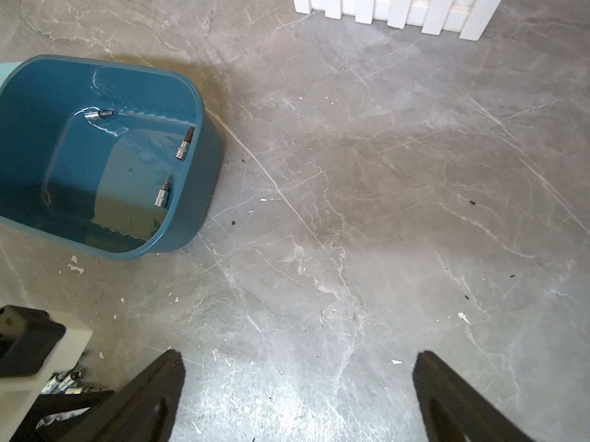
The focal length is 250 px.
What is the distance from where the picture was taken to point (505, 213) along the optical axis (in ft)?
0.742

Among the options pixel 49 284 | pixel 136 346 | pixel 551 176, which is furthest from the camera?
pixel 49 284

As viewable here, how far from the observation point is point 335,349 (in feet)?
0.748

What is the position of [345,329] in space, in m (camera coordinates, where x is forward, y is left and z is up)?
(0.230, -0.046, -0.093)

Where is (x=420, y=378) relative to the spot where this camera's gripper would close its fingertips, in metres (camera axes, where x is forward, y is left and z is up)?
(0.000, -0.048, -0.005)

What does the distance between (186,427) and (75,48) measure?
477 mm

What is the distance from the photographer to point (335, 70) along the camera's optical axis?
280 millimetres

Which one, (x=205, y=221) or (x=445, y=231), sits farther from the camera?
(x=205, y=221)

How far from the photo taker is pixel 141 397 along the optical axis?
0.074 metres

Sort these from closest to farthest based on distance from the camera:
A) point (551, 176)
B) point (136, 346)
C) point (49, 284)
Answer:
1. point (551, 176)
2. point (136, 346)
3. point (49, 284)

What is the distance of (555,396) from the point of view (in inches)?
7.75

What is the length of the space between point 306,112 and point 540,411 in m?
0.319

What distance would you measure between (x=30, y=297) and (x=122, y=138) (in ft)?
0.672

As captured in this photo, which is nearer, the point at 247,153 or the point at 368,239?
the point at 368,239

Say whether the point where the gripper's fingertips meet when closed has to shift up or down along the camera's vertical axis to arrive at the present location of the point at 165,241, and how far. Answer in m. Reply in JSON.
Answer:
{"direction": "up", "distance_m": 0.034}

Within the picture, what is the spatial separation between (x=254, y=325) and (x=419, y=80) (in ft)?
0.946

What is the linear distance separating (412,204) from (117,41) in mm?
432

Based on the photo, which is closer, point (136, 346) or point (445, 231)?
point (445, 231)

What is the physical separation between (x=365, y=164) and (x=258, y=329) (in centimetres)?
18.6

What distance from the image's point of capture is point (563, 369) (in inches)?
7.85

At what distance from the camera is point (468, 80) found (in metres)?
0.254

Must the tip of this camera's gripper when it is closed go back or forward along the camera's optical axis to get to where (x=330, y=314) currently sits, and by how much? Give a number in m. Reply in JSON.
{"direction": "forward", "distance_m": 0.139}

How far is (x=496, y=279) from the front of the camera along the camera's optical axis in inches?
8.59

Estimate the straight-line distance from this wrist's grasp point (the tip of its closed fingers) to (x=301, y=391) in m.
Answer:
0.161

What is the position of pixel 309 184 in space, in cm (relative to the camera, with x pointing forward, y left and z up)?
(26.0, -1.5, 3.6)

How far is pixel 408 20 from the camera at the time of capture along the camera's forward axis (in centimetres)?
26.7

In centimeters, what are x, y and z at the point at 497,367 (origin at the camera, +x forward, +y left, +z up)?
(20.6, -16.7, -11.2)
